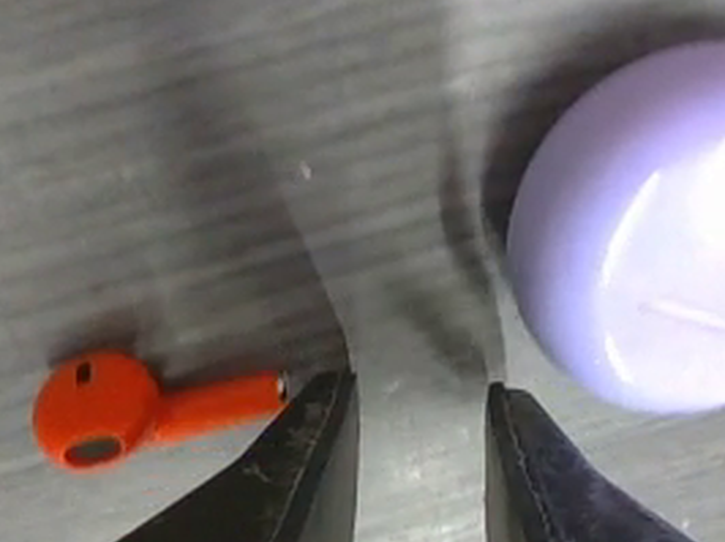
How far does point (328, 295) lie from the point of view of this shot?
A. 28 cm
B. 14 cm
B.

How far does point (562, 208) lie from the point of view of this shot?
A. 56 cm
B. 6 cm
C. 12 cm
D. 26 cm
C.

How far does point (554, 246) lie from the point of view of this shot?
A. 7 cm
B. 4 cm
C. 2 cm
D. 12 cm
D.

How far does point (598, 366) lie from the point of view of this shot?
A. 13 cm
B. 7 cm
A.

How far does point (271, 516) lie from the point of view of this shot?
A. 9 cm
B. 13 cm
A.

